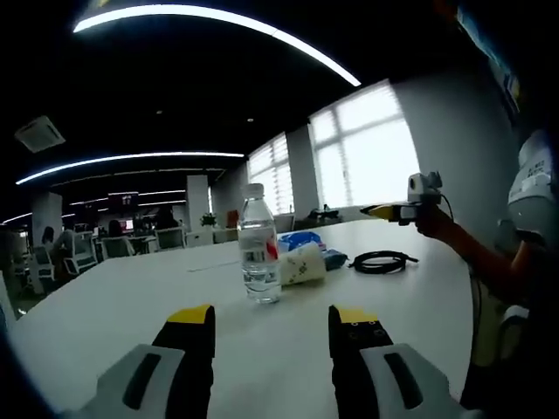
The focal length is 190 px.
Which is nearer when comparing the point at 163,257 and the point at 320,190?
the point at 163,257

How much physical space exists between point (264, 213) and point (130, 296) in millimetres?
341

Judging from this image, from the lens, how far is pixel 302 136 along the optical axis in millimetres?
3319

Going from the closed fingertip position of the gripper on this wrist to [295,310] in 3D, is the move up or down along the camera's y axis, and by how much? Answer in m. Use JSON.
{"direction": "down", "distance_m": 0.080}

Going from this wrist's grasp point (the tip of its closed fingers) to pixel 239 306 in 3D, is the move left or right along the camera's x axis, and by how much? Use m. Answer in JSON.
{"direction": "left", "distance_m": 0.059}

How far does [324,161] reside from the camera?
120.77 inches

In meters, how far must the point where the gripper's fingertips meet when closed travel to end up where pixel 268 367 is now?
0.087

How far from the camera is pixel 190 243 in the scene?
2.504 meters

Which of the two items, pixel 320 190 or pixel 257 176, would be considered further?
pixel 257 176

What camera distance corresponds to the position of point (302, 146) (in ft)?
10.974

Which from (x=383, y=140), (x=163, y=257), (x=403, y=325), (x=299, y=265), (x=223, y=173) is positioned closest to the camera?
(x=403, y=325)

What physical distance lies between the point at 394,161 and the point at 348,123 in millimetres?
996

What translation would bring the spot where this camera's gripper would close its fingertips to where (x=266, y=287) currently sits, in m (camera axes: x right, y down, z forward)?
(-0.016, 0.053, 0.142)

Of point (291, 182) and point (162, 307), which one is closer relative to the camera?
point (162, 307)

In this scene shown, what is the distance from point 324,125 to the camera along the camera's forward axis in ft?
9.604

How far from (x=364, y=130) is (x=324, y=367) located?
2935 millimetres

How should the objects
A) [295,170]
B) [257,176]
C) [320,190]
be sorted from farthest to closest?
[257,176] > [295,170] > [320,190]

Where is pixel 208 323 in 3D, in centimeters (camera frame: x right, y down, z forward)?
(-3.8, 5.7, 8.4)

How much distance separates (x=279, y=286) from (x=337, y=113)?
320.0cm

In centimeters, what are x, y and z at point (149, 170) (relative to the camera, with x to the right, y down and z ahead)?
(-348.1, -131.3, 396.3)

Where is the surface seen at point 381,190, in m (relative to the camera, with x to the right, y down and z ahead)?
(1.446, -0.404, 2.299)

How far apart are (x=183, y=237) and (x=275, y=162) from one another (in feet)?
8.847

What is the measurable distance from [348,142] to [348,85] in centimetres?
105.0

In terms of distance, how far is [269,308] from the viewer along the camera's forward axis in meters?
0.255

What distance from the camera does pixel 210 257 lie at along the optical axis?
2.196 ft

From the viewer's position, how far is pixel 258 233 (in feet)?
0.848

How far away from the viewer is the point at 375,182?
236.1 cm
